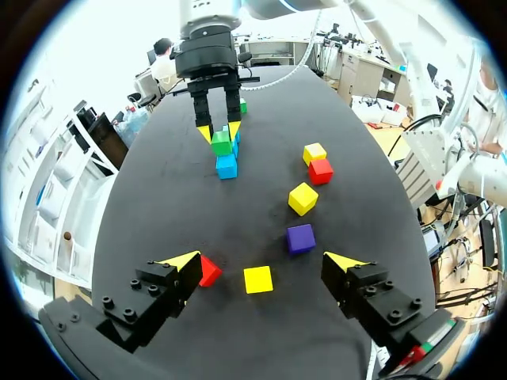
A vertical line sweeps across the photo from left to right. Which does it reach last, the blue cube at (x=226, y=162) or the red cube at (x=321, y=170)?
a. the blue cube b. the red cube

b.

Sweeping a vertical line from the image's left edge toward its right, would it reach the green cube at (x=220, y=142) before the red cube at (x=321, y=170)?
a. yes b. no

a.

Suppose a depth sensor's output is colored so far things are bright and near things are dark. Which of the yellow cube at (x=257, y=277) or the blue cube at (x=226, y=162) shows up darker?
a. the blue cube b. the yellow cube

b.

